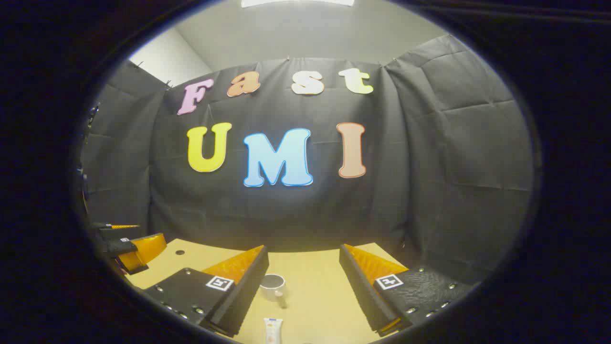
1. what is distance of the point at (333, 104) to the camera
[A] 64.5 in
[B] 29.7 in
[B]
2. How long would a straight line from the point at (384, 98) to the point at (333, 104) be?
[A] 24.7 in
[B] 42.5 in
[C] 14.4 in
[C]
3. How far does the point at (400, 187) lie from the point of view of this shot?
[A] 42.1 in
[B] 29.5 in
[B]
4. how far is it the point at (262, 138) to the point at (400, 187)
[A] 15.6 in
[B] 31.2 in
[B]
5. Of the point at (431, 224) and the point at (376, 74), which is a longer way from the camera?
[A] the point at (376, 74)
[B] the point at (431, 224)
[A]
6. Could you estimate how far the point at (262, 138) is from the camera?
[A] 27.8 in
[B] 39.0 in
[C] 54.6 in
[A]
